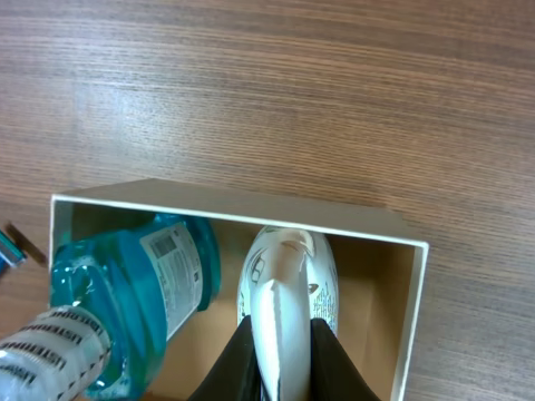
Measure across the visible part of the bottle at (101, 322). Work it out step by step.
True size: about 6.2 cm
Edge pixels: (51, 282), (158, 368)
Size in the image = sqrt((158 - 51)^2 + (368 - 282)^2) = 137 px
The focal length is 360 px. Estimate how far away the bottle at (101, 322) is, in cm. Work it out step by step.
Depth = focal length * true size / size in the image = 360 * 6.2 / 137 = 16.3 cm
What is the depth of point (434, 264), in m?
0.269
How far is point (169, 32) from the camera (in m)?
0.264
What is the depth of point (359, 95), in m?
0.259
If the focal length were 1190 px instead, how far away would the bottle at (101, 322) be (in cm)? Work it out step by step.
Depth = focal length * true size / size in the image = 1190 * 6.2 / 137 = 53.9 cm
